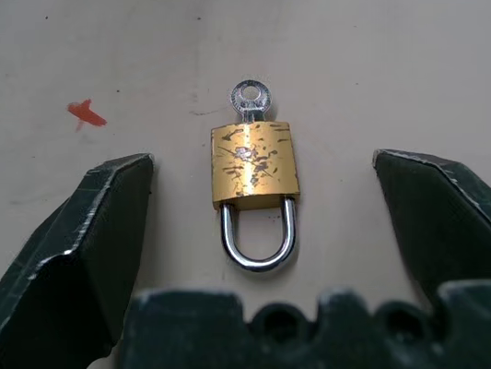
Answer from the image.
Operator: Depth of the brass padlock from the viewer?
Robot: 9.6 centimetres
Operator: gripper aperture needed for the brass padlock?
Robot: 2.2 centimetres
